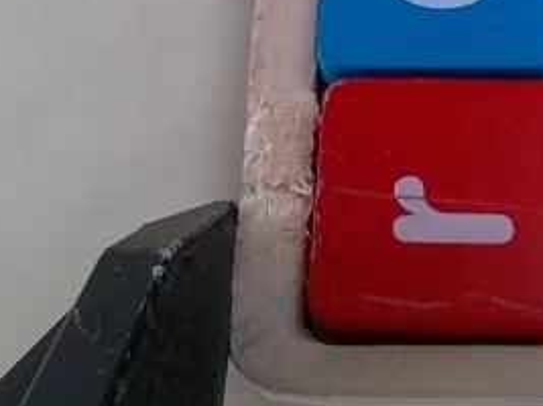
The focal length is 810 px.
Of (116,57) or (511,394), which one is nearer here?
(511,394)

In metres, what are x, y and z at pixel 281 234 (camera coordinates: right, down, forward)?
(0.001, 0.004, 0.100)

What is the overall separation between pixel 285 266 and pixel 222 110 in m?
0.038

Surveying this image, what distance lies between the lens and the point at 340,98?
10.0 centimetres

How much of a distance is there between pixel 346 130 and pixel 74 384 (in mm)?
46

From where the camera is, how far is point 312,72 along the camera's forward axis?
109mm

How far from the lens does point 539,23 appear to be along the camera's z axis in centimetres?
9.9

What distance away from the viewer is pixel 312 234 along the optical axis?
0.096 meters

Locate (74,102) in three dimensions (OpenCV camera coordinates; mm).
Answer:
(-30, -16, 130)

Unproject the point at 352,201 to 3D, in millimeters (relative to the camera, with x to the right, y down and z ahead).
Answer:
(10, 0, 95)

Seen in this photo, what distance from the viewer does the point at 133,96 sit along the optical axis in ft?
0.425

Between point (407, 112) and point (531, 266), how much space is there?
0.080 ft

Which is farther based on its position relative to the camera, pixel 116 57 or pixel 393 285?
pixel 116 57

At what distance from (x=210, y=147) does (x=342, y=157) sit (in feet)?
0.111

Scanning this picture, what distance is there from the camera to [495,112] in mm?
95

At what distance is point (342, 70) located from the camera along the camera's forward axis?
10.3cm

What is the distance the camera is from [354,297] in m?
0.091

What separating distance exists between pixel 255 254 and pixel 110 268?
24mm

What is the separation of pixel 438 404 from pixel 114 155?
0.207ft

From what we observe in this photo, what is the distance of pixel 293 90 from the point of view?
0.356ft
